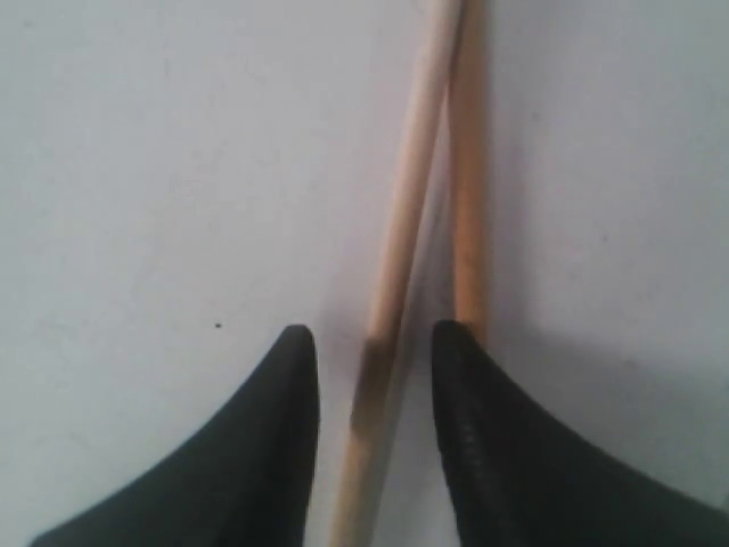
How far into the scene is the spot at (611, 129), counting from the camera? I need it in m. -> 0.124 m.
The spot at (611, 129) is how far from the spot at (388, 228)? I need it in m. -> 0.053 m.
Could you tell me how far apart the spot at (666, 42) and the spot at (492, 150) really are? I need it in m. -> 0.042 m.
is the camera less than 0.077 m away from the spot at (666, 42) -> Nope.
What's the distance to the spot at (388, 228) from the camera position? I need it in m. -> 0.131 m.
